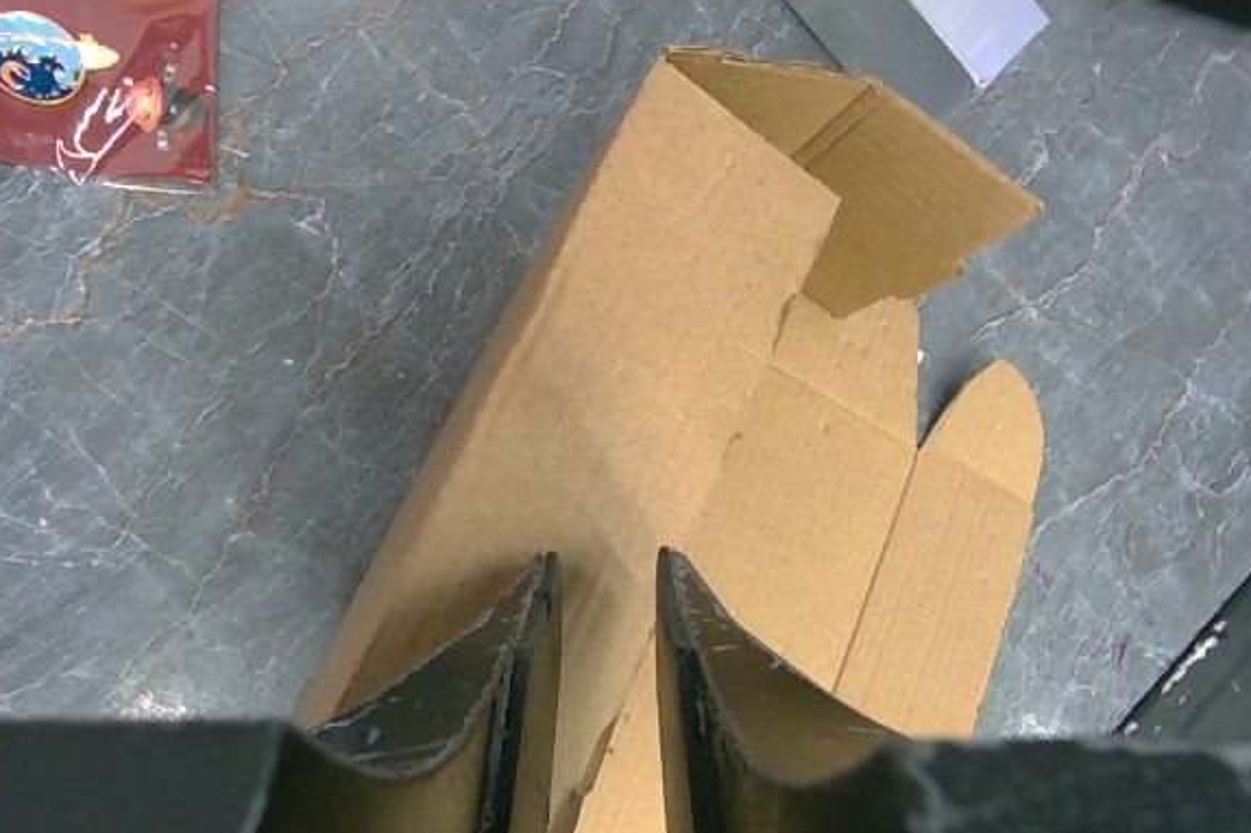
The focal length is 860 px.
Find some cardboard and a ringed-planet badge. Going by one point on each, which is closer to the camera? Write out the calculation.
Cardboard: at (670, 393), depth ≈ 16.5 cm
Ringed-planet badge: at (29, 55), depth ≈ 20.7 cm
Compare the depths: 16.5 < 20.7
Closer to the camera: cardboard
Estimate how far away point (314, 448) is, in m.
0.225
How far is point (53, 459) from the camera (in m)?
0.205
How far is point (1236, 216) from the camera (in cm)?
35.3
